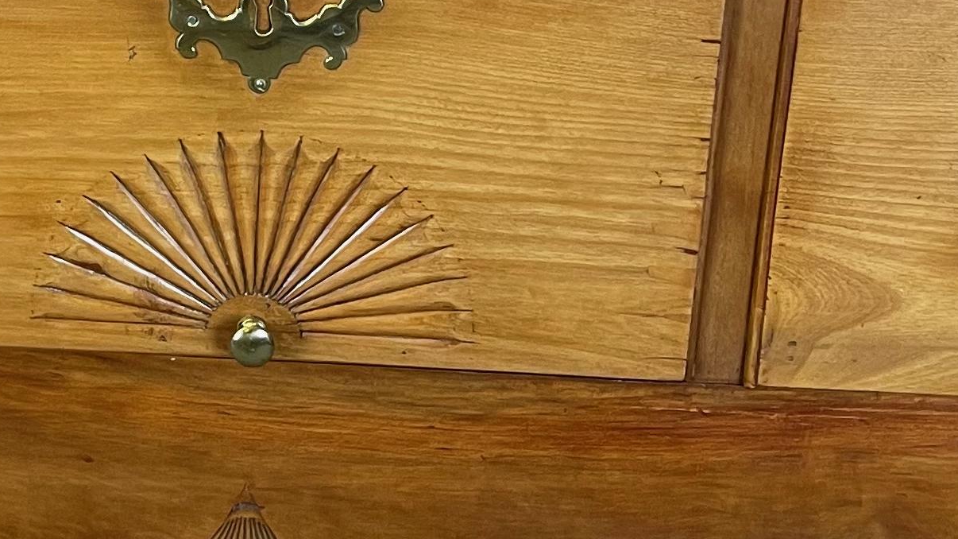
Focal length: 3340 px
> Any idea how far the carved sunburst shell located at (258,250) is from the cherrywood drawer front located at (282,185)?
Just about 0.03 meters.
> The carved sunburst shell located at (258,250) — depth?
It's about 1.33 meters away.
> What distance is the cherrywood drawer front located at (282,185) from the camera at?
I'd say 1.33 meters.
> What is the true 3D distance from the spot at (874,59) to the spot at (666,412)?
Just about 0.17 meters.
> Compute the depth of the spot at (666,412) in camera coordinates.
1.34 meters, roughly.
